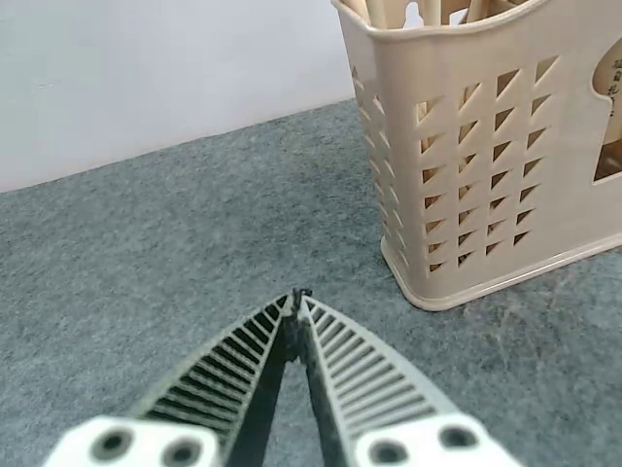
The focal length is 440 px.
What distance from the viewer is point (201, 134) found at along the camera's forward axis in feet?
1.551

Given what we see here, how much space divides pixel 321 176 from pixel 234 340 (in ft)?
0.910

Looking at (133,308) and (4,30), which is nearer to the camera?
(133,308)

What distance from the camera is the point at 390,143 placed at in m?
0.186

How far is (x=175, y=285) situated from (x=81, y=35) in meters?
0.256

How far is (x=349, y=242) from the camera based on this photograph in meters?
0.305

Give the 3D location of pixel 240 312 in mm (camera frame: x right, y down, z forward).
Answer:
(-45, 52, 284)

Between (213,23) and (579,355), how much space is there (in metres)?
0.382

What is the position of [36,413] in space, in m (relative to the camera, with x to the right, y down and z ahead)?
(-0.165, 0.109, 0.265)

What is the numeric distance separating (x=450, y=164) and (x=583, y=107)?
0.192 ft

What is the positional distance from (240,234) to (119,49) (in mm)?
223

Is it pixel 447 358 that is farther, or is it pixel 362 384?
pixel 447 358

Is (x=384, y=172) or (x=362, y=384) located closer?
(x=362, y=384)

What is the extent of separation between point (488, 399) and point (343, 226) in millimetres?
151

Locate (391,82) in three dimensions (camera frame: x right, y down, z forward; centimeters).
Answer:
(2.9, -5.5, 16.0)

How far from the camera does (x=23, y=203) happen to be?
460 millimetres

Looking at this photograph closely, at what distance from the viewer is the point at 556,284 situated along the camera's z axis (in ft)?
0.799

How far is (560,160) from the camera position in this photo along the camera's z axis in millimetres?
198

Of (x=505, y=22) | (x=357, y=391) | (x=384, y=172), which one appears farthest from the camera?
(x=384, y=172)

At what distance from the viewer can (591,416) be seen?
192 mm

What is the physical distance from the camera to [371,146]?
22.0 centimetres

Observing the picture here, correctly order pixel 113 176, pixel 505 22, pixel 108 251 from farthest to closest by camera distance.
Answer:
pixel 113 176
pixel 108 251
pixel 505 22

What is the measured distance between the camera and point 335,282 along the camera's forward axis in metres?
0.283
